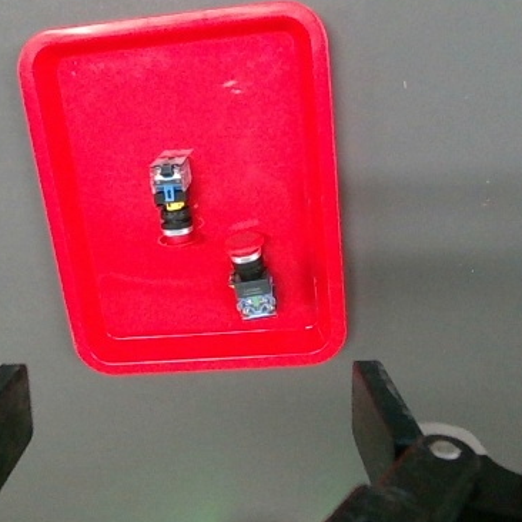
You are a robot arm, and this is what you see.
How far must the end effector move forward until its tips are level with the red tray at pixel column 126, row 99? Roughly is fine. 35 cm
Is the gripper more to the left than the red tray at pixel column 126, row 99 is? No
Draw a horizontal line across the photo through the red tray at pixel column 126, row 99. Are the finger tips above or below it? Below
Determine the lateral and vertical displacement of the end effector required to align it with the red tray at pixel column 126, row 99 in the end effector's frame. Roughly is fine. Left 8 cm, then up 11 cm
